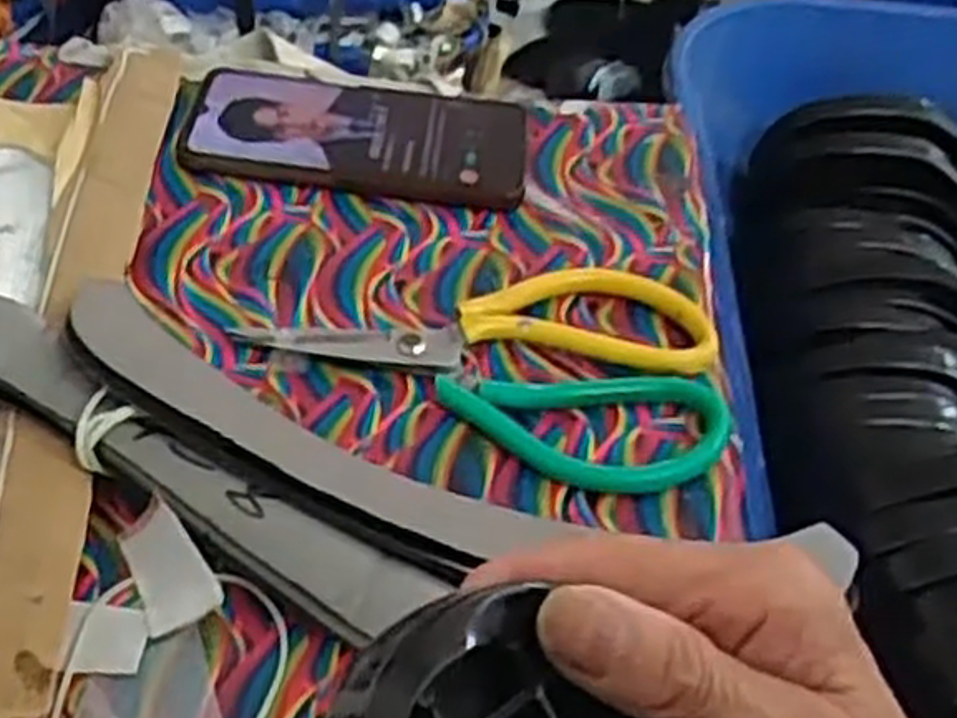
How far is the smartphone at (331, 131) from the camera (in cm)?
56.7
